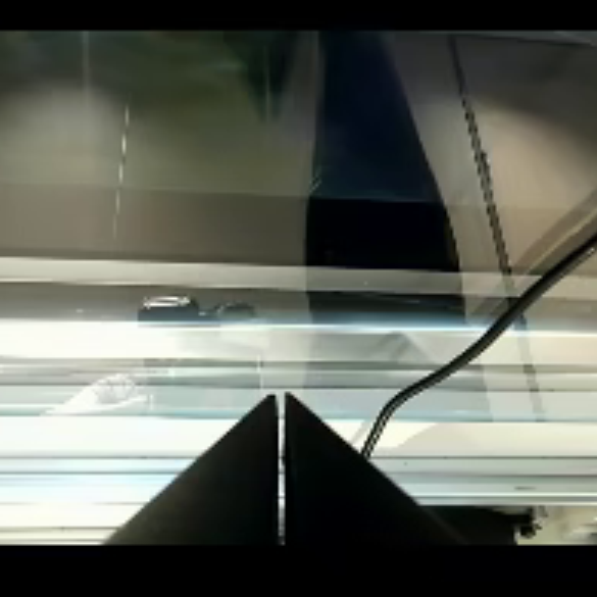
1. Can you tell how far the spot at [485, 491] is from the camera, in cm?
Approximately 54.1 centimeters.
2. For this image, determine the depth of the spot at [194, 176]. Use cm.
Approximately 41.1 centimeters.
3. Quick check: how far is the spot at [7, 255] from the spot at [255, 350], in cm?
Approximately 14.9 centimeters.
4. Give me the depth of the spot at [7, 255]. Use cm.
Approximately 37.6 centimeters.
